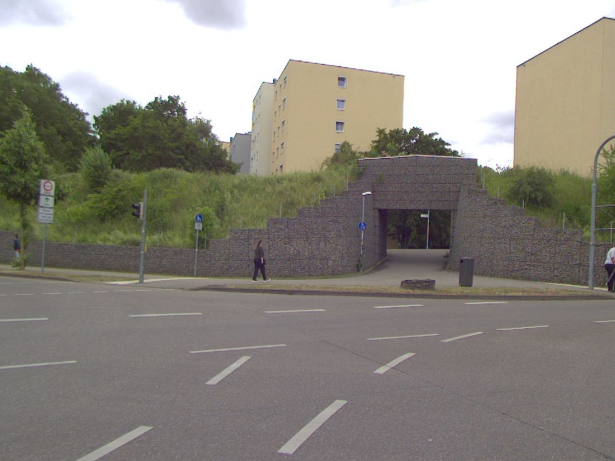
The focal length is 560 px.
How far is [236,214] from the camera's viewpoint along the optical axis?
3091cm

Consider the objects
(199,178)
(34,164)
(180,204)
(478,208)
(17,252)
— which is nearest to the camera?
(34,164)

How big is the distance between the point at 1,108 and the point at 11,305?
54.8 meters

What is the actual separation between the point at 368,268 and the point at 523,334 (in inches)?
731

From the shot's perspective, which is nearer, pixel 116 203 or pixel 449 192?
pixel 449 192

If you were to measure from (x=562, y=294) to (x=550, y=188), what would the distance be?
14229 millimetres

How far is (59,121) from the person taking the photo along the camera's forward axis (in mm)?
72790

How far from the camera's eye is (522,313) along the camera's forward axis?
12318 millimetres

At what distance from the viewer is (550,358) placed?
7.52m

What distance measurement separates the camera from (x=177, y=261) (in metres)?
27.5

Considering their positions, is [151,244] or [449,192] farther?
[449,192]

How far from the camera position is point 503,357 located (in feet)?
24.6

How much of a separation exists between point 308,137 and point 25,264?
43967 mm

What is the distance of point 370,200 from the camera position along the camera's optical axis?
1293 inches

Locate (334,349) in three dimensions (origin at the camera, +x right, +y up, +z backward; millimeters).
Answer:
(394, -1612, -7787)

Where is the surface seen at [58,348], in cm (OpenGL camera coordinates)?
(-338, -154, -757)

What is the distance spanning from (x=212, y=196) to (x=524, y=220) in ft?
56.2

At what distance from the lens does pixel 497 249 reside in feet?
84.9

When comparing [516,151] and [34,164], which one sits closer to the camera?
[34,164]

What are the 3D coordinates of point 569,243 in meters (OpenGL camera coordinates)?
(11.32, -0.57, -23.86)

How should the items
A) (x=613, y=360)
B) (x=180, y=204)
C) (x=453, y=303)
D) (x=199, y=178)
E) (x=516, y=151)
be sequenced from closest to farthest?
(x=613, y=360) < (x=453, y=303) < (x=180, y=204) < (x=199, y=178) < (x=516, y=151)

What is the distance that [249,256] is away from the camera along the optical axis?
21797 millimetres

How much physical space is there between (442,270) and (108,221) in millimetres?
20165
